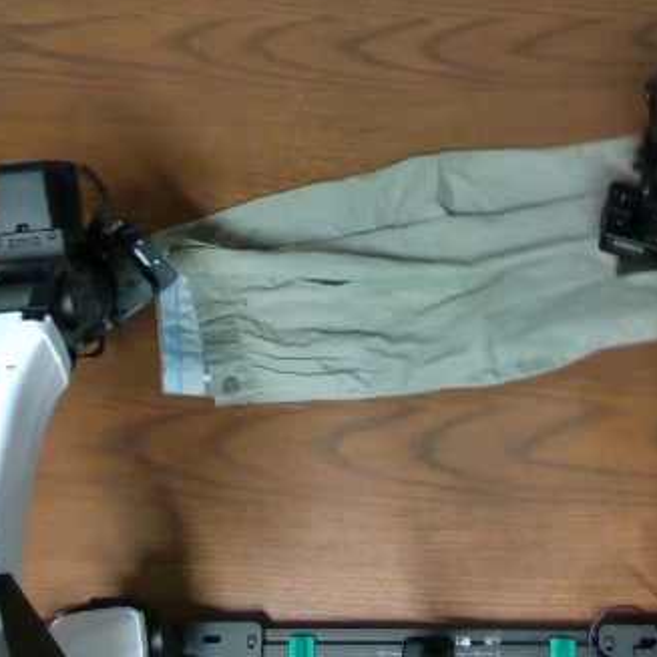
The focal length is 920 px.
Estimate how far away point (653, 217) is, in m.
0.832
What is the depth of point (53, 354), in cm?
54.7
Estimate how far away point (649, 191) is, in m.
0.829
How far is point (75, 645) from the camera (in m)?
0.564
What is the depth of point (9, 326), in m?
0.535
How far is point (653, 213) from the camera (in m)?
0.829
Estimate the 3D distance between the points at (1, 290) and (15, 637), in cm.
22.6
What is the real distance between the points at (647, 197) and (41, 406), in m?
0.555
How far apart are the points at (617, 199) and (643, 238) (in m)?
0.047
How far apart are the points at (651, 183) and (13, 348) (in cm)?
56.4
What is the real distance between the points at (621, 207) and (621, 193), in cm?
1.6
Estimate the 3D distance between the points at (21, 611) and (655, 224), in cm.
62.5
